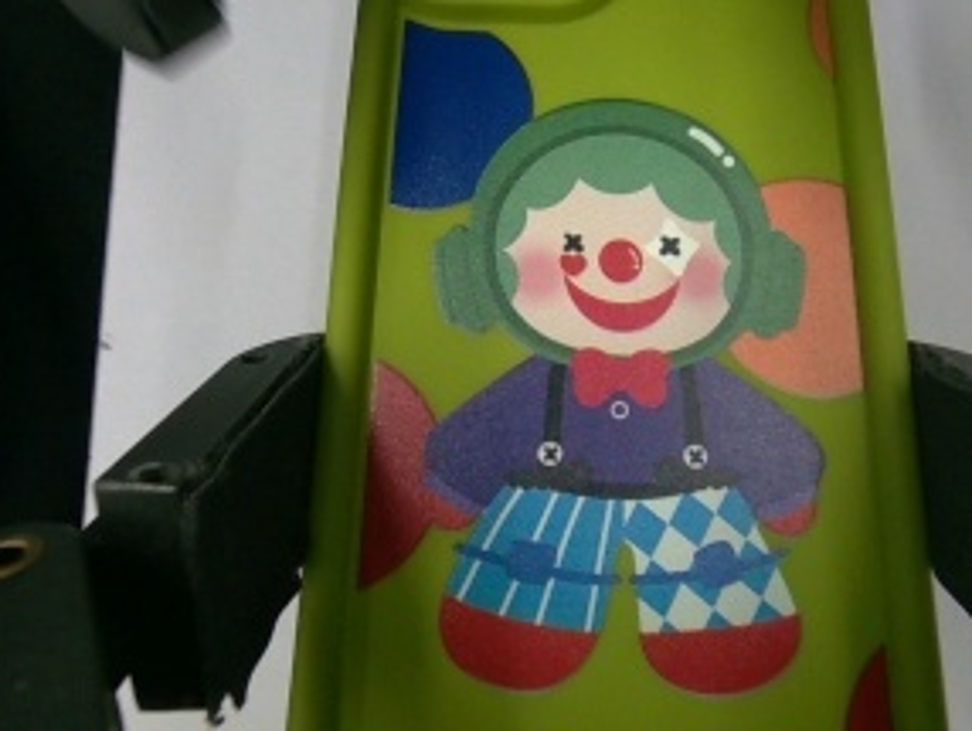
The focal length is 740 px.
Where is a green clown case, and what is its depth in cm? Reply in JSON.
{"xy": [620, 515], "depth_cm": 8.0}
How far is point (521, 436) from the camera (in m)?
0.082
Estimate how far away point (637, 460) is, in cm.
8.1
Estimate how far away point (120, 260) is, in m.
0.173
